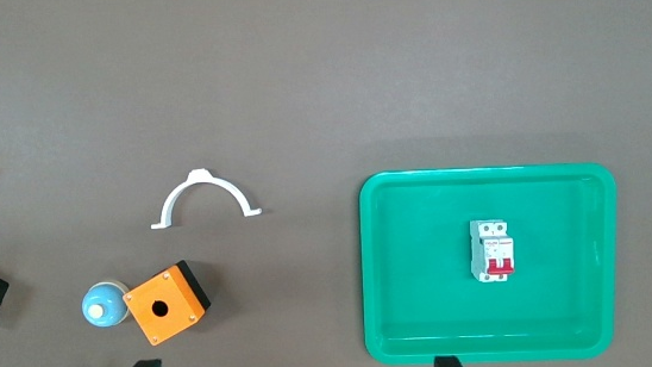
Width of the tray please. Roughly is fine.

33 cm

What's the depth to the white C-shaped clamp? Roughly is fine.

62 cm

